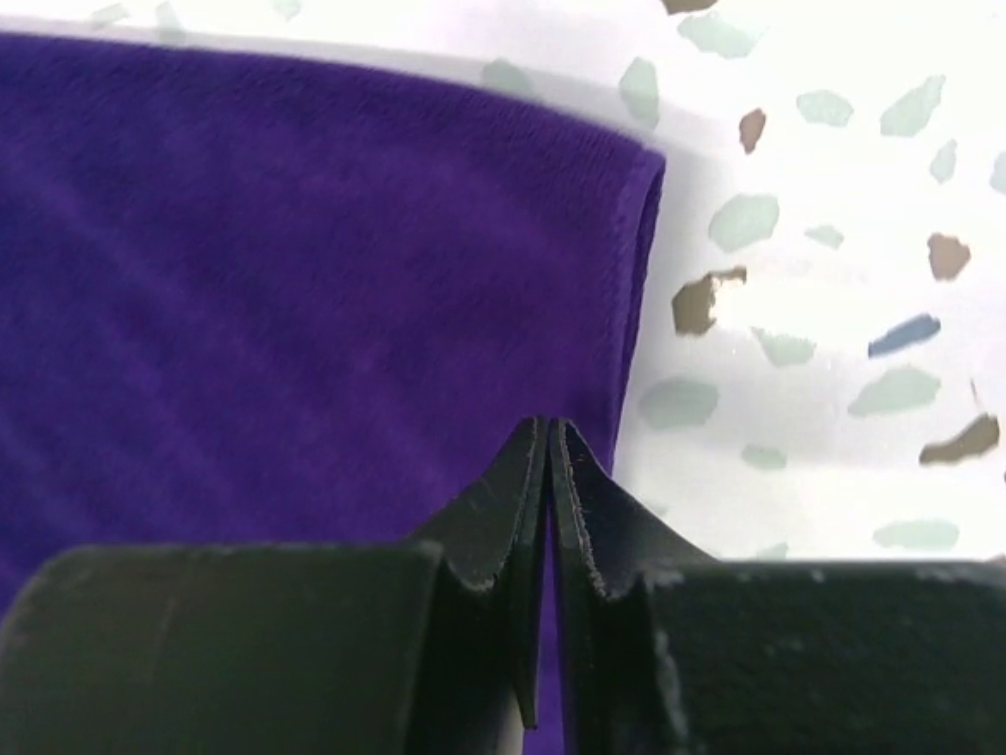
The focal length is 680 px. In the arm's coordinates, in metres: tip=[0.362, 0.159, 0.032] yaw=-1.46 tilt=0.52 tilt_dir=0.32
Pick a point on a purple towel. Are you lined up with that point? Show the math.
Purple towel: at (288, 282)
Where the gripper would land: (554, 403)
Error right in the picture ≈ -0.064 m
Error up in the picture ≈ 0.028 m
Picture right, in the arm's axes = (cos(yaw), sin(yaw)) = (cos(-1.46), sin(-1.46)) = (0.111, -0.994)
Picture up, in the arm's axes = (-sin(yaw), cos(yaw)) = (0.994, 0.111)
Move = error right × picture right + error up × picture up = -0.064 × (0.111, -0.994) + 0.028 × (0.994, 0.111) = (0.021, 0.067) m
Goal = tip + move = (0.362, 0.159) + (0.021, 0.067) = (0.383, 0.226) m
Distance to move = √(0.021² + 0.067²) = 0.070 m
Lined up (within 0.02 m)? 0.070 ≥ 0.02, so no
